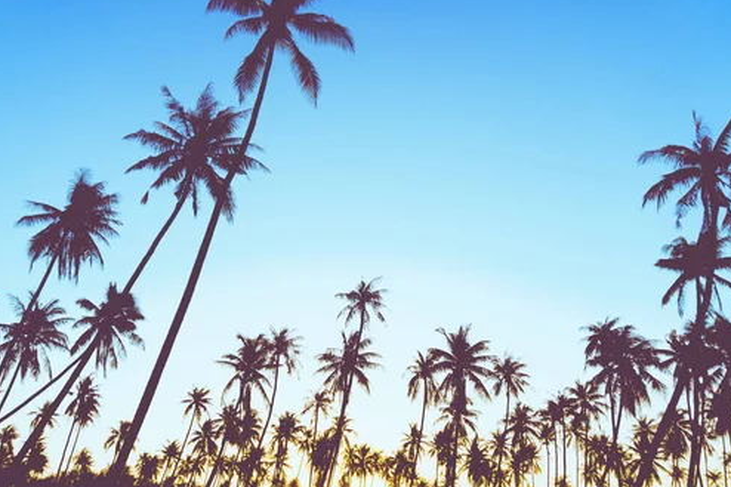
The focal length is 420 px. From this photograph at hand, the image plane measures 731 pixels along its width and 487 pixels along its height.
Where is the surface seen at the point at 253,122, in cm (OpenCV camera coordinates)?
(-463, -495, 1696)

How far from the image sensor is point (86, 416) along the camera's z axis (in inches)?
2087

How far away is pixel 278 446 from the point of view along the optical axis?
5487 cm

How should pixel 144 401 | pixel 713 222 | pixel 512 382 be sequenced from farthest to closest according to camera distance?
1. pixel 512 382
2. pixel 713 222
3. pixel 144 401

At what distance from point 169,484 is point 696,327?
219 ft

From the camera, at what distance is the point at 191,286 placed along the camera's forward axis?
47.6ft

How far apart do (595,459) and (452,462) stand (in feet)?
114

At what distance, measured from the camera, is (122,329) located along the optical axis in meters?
29.9

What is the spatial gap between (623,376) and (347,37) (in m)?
31.9

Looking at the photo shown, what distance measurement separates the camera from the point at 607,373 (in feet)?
112

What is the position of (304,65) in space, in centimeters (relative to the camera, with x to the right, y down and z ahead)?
(-259, -727, 1719)

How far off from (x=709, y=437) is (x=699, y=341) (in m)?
33.5

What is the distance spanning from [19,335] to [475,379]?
35.3 m

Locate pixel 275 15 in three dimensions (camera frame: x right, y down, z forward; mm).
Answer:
(-3735, -9323, 17139)

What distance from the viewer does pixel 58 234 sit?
81.6 ft

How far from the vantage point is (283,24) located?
17.1 metres

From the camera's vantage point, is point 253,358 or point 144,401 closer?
point 144,401

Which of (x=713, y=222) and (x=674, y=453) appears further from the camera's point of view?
(x=674, y=453)

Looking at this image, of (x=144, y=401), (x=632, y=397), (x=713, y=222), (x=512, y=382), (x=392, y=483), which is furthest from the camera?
(x=392, y=483)

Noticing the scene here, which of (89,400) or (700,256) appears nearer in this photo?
(700,256)

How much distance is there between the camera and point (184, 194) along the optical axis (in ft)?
62.0

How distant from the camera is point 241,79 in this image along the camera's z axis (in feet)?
55.0

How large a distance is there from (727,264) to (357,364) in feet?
79.5
